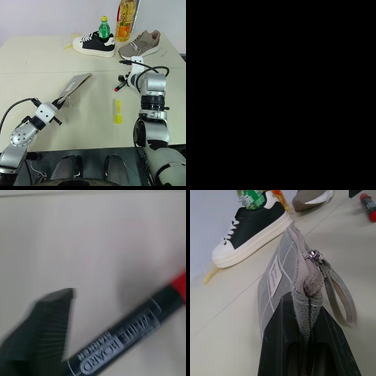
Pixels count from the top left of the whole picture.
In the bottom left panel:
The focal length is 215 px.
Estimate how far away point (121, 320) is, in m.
0.118
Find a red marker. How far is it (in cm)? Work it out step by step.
Location: (134, 332)
Edges: (123, 318), (141, 341)
Size in pixels = sqrt((141 - 123)^2 + (341 - 318)^2) = 29 px
Physical size: about 1.6 cm
Depth = focal length * physical size / size in pixels = 215 * 1.6 / 29 = 11.9 cm
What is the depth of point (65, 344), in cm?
9.0
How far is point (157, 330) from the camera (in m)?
0.129
